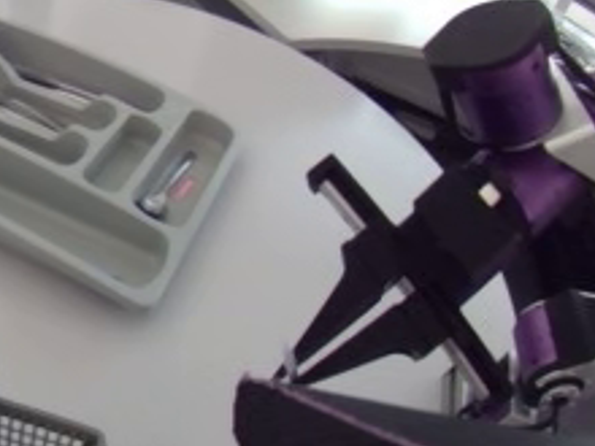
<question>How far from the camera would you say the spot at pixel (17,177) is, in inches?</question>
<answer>It's 20.7 in away.</answer>
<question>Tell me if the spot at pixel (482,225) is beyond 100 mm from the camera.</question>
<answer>yep</answer>
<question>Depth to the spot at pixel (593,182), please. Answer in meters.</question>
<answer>The spot at pixel (593,182) sits about 0.309 m away.</answer>
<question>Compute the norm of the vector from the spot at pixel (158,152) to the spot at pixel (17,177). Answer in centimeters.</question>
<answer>Roughly 14.1 cm in a straight line.</answer>
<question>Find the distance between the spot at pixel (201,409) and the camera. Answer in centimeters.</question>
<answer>About 46.6 cm.</answer>
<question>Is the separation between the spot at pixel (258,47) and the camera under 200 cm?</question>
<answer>yep</answer>
